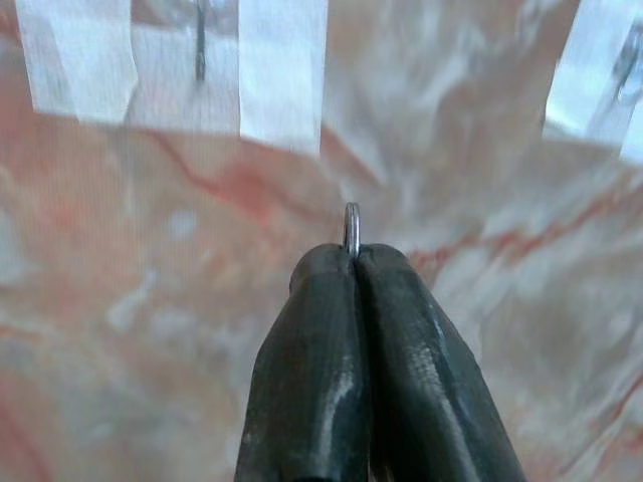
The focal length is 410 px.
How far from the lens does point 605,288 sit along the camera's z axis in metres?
0.295

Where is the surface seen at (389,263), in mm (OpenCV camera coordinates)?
(13, 5, 79)

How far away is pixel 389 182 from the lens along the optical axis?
20.1 cm

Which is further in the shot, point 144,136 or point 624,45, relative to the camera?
point 624,45

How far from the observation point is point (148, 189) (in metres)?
0.164

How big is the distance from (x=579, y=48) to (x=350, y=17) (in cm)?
12.4

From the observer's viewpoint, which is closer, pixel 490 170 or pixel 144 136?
pixel 144 136

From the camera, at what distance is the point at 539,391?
321 millimetres

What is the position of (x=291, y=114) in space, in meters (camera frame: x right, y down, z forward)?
(-0.013, -0.052, 0.171)

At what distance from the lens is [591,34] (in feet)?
0.657

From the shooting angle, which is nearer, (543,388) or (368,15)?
(368,15)

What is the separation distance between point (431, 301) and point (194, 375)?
172mm

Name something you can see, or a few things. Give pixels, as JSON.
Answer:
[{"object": "thin metal ring", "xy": [350, 226]}]

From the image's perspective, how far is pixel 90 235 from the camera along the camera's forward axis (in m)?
0.164

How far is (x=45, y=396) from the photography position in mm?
186

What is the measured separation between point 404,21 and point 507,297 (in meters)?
0.181

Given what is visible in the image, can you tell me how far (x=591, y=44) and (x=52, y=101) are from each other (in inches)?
9.58

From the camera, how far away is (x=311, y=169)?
0.185 m
